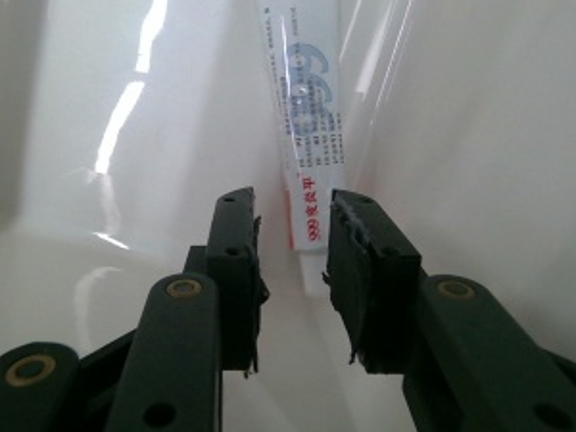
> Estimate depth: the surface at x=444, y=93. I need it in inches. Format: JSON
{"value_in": 6.5}
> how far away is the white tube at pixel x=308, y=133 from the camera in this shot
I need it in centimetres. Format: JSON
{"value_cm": 15.7}
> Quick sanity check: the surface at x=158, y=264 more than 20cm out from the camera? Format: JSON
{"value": false}
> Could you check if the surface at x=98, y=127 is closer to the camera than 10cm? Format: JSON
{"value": false}
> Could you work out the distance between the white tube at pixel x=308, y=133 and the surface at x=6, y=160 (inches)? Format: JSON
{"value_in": 4.7}
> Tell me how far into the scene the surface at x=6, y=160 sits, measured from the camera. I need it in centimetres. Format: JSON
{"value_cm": 15.6}
